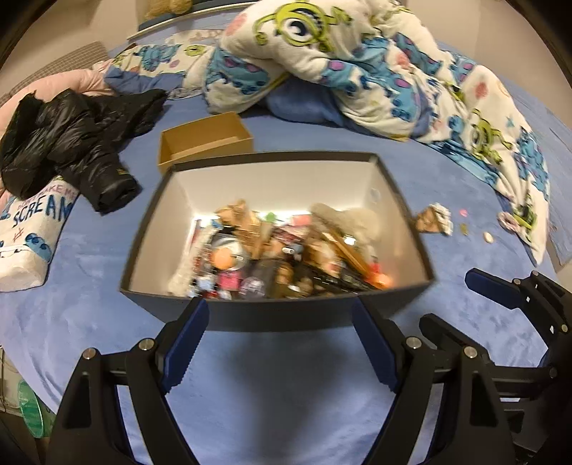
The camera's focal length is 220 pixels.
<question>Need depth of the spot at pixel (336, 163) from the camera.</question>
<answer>Roughly 295 millimeters</answer>
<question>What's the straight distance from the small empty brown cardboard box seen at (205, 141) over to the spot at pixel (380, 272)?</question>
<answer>Roughly 512 millimeters</answer>
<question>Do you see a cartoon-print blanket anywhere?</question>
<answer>Yep</answer>
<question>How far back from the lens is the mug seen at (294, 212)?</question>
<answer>I can't tell, because I don't see any mug.</answer>
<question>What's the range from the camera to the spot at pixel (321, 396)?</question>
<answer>Roughly 209 millimeters</answer>
